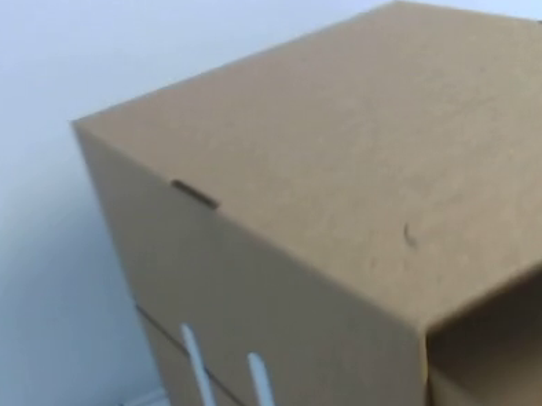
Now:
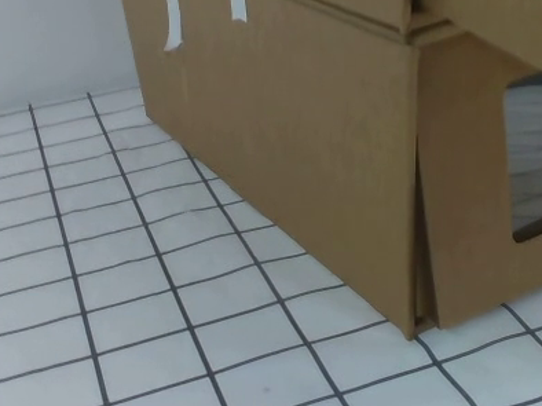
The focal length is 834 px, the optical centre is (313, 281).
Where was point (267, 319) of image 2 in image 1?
out of view
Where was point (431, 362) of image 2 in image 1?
out of view
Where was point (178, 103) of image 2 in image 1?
out of view
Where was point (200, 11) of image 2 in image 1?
out of view
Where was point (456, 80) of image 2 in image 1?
out of view
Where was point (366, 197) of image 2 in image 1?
out of view
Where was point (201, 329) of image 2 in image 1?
out of view
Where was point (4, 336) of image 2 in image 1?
out of view
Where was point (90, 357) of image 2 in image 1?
out of view
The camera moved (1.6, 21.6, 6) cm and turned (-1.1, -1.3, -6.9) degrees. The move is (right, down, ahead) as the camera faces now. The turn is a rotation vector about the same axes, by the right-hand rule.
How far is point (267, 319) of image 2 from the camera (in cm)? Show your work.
In image 1: out of view, so can't triangulate
Estimated depth ≈ 37.3 cm
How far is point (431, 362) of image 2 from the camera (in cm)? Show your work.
In image 1: out of view, so can't triangulate
Estimated depth ≈ 33.5 cm
